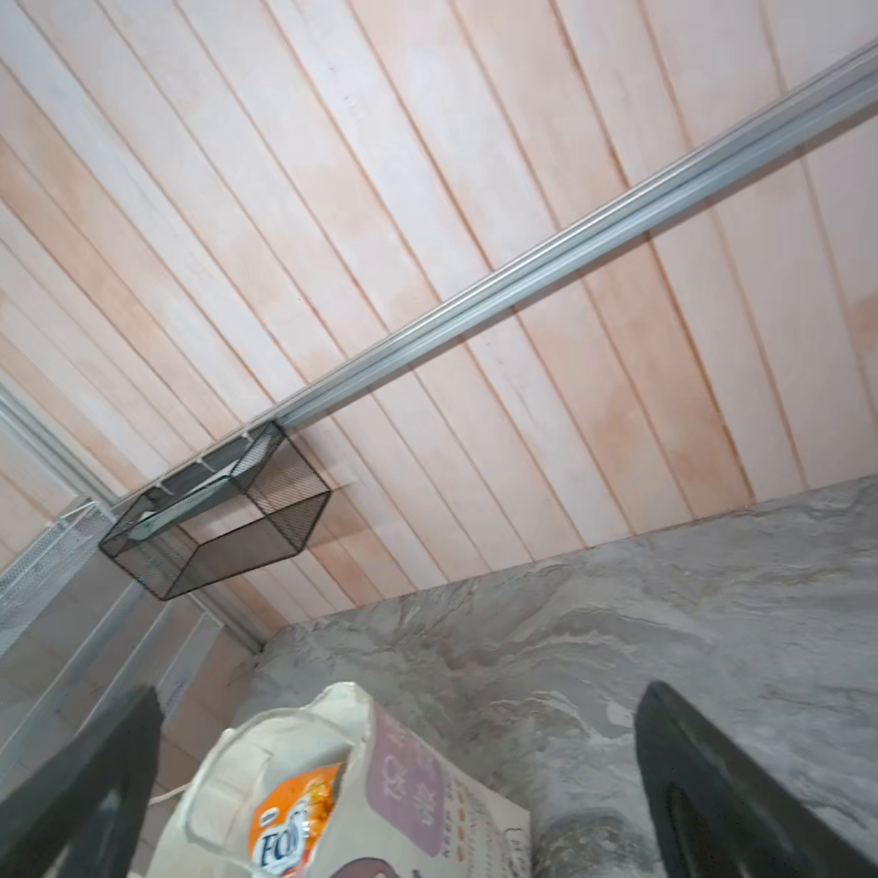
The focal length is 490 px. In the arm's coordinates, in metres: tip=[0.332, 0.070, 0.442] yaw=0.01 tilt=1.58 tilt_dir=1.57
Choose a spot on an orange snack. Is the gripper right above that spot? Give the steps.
Orange snack: at (295, 809)
Spot straight below the gripper: below the picture
Error right in the picture ~ -0.246 m
Error up in the picture ~ 0.155 m
Picture right, in the arm's axes = (cos(yaw), sin(yaw)) = (cos(0.01), sin(0.01)) = (1.000, 0.010)
Picture up, in the arm's axes = (-sin(yaw), cos(yaw)) = (-0.010, 1.000)
Move = error right * picture right + error up * picture up = -0.246 * (1.000, 0.010) + 0.155 * (-0.010, 1.000) = (-0.248, 0.153) m
New position = tip + move = (0.332, 0.070) + (-0.248, 0.153) = (0.084, 0.223) m
Distance to move = sqrt((-0.248)**2 + 0.153**2) = 0.291 m
Lined up (within 0.02 m)? 0.291 >= 0.02, so no
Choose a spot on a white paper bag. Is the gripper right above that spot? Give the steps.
White paper bag: at (418, 818)
Spot straight below the gripper: below the picture
Error right in the picture ~ -0.158 m
Error up in the picture ~ 0.137 m
Picture right, in the arm's axes = (cos(yaw), sin(yaw)) = (cos(0.01), sin(0.01)) = (1.000, 0.010)
Picture up, in the arm's axes = (-sin(yaw), cos(yaw)) = (-0.010, 1.000)
Move = error right * picture right + error up * picture up = -0.158 * (1.000, 0.010) + 0.137 * (-0.010, 1.000) = (-0.159, 0.135) m
New position = tip + move = (0.332, 0.070) + (-0.159, 0.135) = (0.173, 0.205) m
Distance to move = sqrt((-0.159)**2 + 0.135**2) = 0.209 m
Lined up (within 0.02 m)? 0.209 >= 0.02, so no
